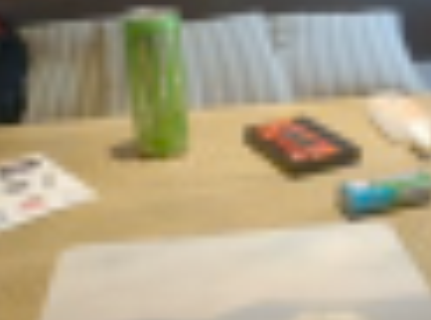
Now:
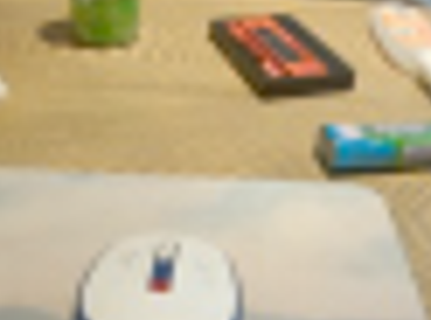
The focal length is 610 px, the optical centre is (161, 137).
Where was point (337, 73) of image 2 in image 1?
[347, 151]
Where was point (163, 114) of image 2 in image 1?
[221, 197]
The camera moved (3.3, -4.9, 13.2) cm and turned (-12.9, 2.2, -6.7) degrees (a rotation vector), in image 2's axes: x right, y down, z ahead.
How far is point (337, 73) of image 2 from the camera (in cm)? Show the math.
Match in image 1: (347, 151)
Lens distortion: too large to triangulate
Depth by eye ~ 44.3 cm
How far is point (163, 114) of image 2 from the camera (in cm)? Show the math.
Match in image 1: (221, 197)
Lens distortion: small
Without the rotation = (221, 197) rotated by (12.9, -2.2, 6.7) degrees = (198, 65)
Disparity in y = 65 - 114 = -49 px
Pixels from centre = 65 - 137 = -72 px
Depth = (focal length * move down - pixels from centre * move ahead) / disparity = (610 * (-4.9) - (-72) * 13.2) / (-49) = (-2989 - (-950.4)) / (-49) = -2038.6 / (-49) = 41.6 cm
